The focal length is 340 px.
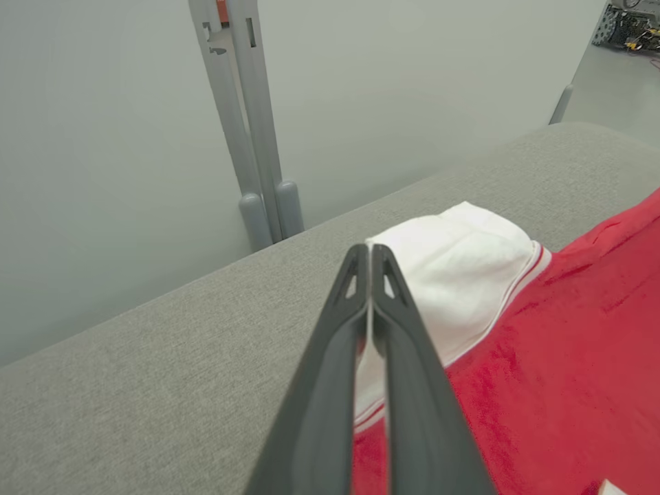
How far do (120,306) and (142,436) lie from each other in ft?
1.47

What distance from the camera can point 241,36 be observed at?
0.43 metres

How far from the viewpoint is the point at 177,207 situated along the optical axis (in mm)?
539

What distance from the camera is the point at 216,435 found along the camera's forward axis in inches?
8.48

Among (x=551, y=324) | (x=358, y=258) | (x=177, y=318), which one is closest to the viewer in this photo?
(x=358, y=258)

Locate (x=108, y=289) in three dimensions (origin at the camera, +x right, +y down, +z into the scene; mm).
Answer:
(-358, 68, 565)

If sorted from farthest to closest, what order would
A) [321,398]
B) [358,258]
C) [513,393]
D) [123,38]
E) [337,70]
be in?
[337,70] > [123,38] > [513,393] > [358,258] > [321,398]

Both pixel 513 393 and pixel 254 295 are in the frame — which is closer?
pixel 513 393

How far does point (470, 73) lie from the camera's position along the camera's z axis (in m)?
0.68

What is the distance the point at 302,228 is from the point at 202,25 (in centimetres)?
38.1

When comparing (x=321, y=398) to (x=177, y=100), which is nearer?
(x=321, y=398)

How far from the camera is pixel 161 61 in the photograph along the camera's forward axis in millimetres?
403

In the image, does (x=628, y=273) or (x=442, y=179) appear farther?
(x=442, y=179)

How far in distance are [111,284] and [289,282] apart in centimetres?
41.2

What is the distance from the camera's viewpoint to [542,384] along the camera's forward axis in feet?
0.73

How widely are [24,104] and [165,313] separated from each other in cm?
29.3

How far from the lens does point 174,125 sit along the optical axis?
0.46m

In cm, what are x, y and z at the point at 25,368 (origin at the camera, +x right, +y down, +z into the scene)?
(-23.1, 9.2, 26.3)

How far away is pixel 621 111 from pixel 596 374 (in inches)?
70.77

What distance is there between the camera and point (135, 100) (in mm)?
415

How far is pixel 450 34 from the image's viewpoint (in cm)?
59.2

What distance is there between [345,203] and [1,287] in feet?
1.88

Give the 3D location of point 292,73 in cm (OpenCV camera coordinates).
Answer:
(-5.5, -26.1, 49.4)
